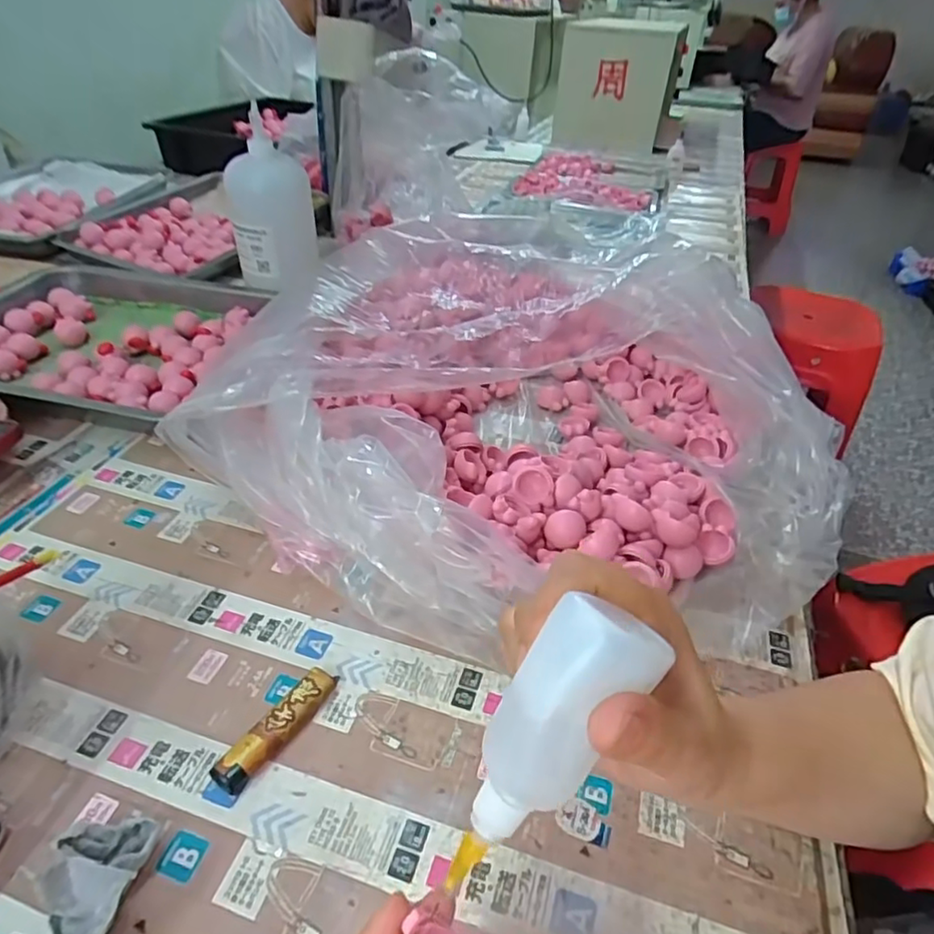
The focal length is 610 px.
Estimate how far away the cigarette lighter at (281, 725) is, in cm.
35.3
